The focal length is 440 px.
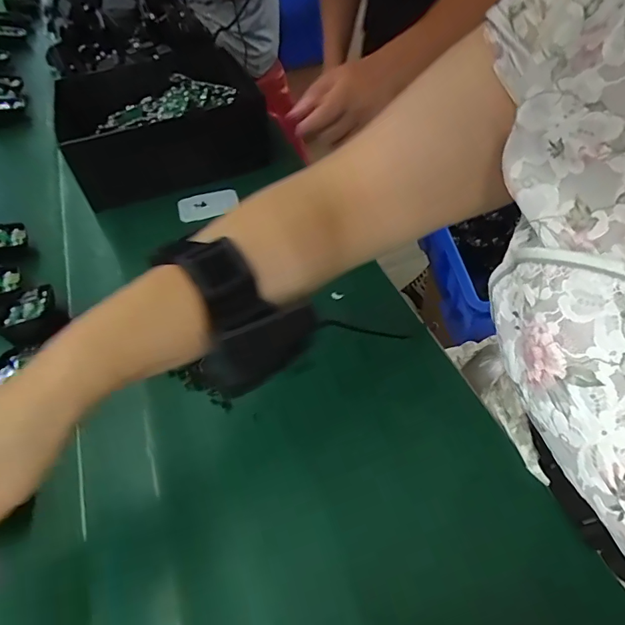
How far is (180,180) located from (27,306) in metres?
0.221

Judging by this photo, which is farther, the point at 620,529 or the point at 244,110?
the point at 244,110

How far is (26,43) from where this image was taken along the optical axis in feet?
2.771

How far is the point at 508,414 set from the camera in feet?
1.052

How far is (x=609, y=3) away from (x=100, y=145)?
450mm

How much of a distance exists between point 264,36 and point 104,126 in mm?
769

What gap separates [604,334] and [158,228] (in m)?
0.484

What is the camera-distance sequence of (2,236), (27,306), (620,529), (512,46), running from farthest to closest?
1. (2,236)
2. (27,306)
3. (512,46)
4. (620,529)

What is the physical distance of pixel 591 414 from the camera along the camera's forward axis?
177 mm

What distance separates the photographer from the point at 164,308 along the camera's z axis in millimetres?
229

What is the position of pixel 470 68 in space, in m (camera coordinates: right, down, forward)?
(0.085, -0.131, 0.234)

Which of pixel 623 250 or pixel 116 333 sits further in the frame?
pixel 116 333

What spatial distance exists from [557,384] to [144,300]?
199 millimetres

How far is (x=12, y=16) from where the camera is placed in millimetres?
892

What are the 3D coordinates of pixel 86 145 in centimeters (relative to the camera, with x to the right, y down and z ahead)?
(-23.5, -17.4, 45.4)

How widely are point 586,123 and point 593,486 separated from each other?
0.492 feet

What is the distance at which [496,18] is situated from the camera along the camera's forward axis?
214mm

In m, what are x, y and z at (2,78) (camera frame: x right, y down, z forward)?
(-0.487, -0.369, 0.686)

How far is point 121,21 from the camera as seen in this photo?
725 mm

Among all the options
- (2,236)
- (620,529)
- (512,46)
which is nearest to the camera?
(620,529)

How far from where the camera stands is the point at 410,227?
0.928ft

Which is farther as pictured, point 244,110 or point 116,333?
point 244,110

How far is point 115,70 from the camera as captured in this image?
56.6 cm
